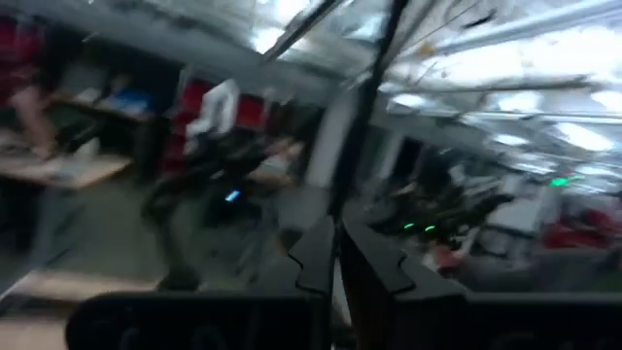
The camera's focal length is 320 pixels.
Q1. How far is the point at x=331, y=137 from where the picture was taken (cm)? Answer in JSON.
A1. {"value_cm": 465.2}

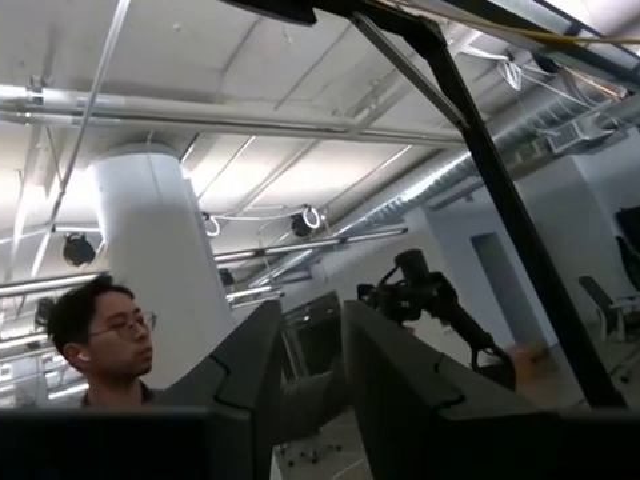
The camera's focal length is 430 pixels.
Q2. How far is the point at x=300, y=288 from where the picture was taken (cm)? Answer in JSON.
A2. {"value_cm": 568.0}

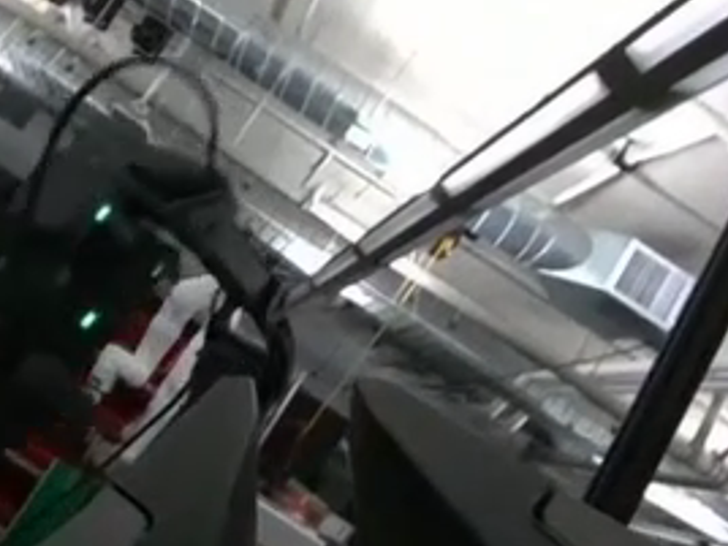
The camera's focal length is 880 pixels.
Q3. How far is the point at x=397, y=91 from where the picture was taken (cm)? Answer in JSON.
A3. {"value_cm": 355.3}

